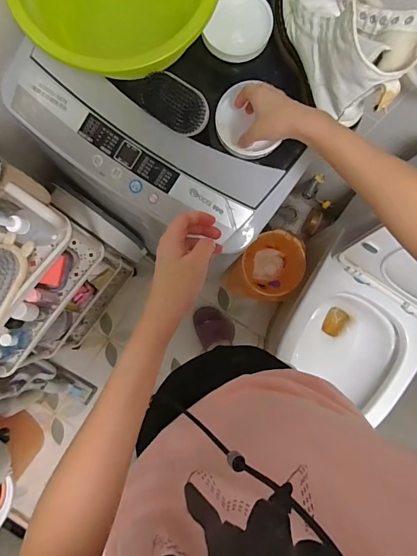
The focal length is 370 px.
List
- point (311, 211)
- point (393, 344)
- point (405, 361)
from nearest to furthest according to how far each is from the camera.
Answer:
1. point (405, 361)
2. point (393, 344)
3. point (311, 211)

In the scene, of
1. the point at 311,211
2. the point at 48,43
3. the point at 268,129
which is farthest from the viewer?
the point at 311,211

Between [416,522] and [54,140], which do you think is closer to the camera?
[416,522]

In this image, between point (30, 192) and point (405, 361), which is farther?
point (405, 361)

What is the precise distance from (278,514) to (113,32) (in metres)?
0.659

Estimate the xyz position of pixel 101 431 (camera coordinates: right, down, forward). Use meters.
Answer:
(-0.090, 0.129, 0.324)

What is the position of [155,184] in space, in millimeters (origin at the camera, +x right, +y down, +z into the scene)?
(-80, -143, 563)

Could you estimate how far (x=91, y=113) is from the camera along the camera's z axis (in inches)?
21.69

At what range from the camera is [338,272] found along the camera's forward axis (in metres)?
0.978

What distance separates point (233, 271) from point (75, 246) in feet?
1.661

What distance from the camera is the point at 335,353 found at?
1.205m

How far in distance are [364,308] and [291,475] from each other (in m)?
0.844

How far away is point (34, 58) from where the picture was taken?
550 mm

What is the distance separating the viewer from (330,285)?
0.998 meters

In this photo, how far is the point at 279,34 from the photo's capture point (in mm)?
518

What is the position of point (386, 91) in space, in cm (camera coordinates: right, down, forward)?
(19.5, -20.5, 39.4)

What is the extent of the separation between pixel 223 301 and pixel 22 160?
0.802 m

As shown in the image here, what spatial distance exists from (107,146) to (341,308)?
878mm

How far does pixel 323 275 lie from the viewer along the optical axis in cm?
98.4

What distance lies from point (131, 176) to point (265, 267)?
806 millimetres

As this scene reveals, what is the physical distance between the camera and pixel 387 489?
0.251 m

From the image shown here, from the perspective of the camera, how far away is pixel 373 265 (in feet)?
2.879

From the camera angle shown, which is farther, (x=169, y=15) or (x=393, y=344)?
(x=393, y=344)
